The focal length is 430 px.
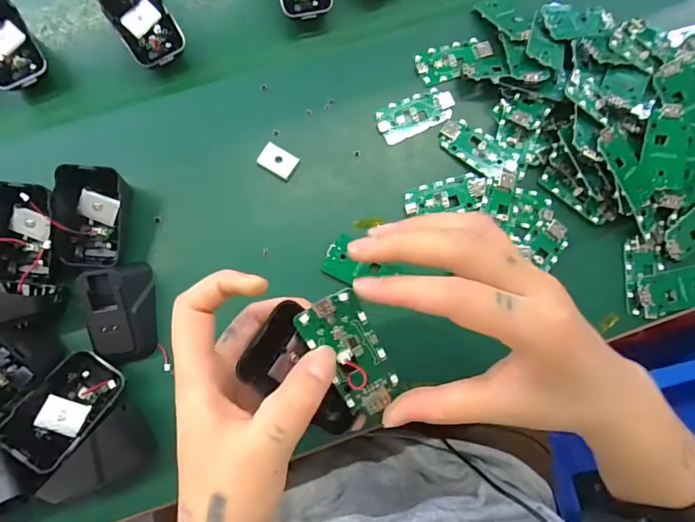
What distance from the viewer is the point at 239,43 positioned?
0.361 meters

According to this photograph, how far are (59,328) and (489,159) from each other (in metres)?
0.351

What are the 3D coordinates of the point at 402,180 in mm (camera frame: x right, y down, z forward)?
(44, -64, 344)

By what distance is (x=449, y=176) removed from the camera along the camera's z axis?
0.342 meters

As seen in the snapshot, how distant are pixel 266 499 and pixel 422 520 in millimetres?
193

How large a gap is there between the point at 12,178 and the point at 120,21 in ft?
0.530

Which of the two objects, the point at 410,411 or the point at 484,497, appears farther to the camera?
the point at 484,497

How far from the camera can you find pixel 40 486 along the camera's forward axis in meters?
0.256

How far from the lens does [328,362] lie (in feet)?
0.667

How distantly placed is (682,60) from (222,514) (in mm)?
443

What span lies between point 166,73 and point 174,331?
25.6 centimetres

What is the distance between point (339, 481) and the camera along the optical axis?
379 mm

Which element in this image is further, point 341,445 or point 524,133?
point 341,445

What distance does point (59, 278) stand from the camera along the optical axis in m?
0.302

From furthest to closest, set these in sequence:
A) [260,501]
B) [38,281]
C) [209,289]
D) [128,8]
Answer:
[128,8], [38,281], [209,289], [260,501]

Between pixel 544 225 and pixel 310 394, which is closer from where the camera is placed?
pixel 310 394

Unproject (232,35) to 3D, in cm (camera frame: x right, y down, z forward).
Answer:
(-9.8, -19.2, 36.2)

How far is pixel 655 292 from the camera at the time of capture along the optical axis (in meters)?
0.338

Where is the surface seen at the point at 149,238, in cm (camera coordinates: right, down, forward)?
(-15.4, -1.8, 32.8)

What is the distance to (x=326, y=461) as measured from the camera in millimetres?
404

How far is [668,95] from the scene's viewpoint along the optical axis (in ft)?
1.119

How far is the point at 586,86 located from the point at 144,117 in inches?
14.05

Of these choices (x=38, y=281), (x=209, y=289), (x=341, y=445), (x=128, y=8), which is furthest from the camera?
(x=341, y=445)
